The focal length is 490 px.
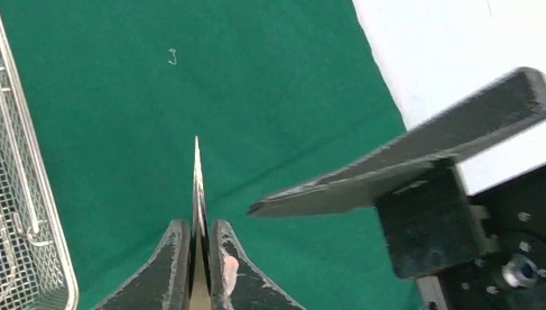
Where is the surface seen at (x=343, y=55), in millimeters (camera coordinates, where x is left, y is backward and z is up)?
(-99, -726, 143)

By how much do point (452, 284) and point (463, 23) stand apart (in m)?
0.564

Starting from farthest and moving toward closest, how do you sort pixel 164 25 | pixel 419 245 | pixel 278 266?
pixel 278 266 > pixel 164 25 > pixel 419 245

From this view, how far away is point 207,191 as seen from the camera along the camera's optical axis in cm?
49.6

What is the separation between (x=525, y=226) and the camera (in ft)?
0.710

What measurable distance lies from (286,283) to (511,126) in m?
0.395

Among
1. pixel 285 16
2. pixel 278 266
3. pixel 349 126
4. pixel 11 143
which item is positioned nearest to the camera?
pixel 11 143

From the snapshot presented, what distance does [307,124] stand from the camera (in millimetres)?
634

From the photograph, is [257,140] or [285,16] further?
[285,16]

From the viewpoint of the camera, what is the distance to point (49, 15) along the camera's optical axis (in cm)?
41.3

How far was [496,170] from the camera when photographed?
0.761 metres

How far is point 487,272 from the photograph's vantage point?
0.226 meters

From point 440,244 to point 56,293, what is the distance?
25.3 cm

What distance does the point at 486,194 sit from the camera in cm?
22.9

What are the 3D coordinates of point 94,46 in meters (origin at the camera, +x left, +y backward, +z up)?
(0.167, -0.439, 0.102)

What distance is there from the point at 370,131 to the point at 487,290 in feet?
1.696

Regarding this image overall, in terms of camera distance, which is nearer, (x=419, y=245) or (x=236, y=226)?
(x=419, y=245)

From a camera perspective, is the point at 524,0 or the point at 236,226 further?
the point at 524,0

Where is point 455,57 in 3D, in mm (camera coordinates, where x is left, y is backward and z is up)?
(-258, -739, 139)

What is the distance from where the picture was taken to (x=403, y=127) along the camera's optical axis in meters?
0.798

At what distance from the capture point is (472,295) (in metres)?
0.230

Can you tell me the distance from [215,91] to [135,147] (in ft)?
0.414
